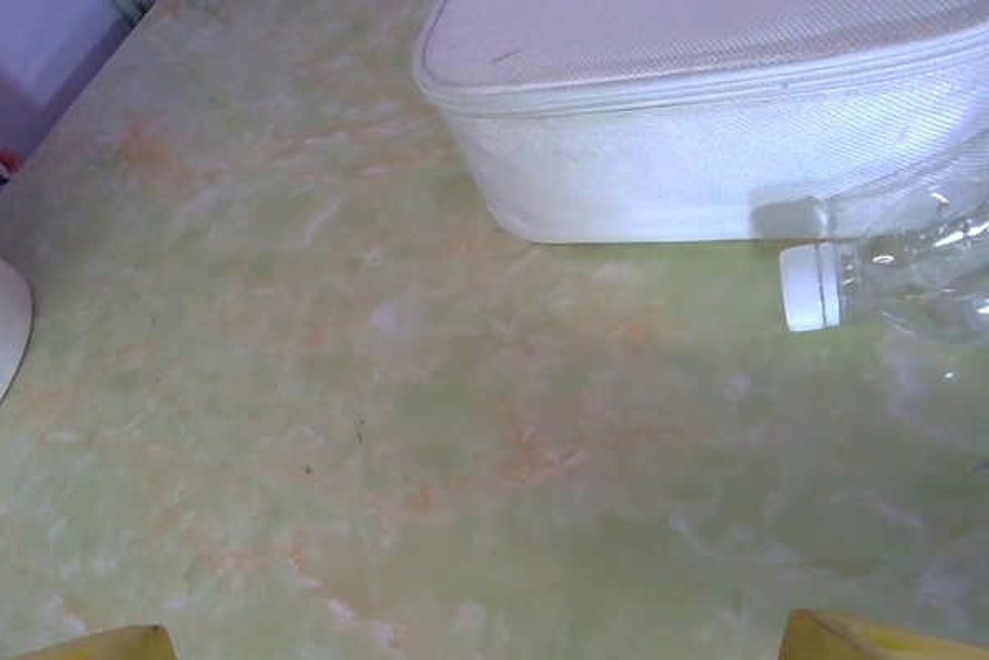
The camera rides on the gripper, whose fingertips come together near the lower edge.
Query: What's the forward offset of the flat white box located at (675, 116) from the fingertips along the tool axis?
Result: 183 mm.
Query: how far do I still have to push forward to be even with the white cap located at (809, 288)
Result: 159 mm.
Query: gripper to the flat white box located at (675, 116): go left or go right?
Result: Right.
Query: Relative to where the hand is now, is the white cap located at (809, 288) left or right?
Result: Right.
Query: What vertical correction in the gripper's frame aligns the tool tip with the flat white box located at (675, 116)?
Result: 68 mm up.
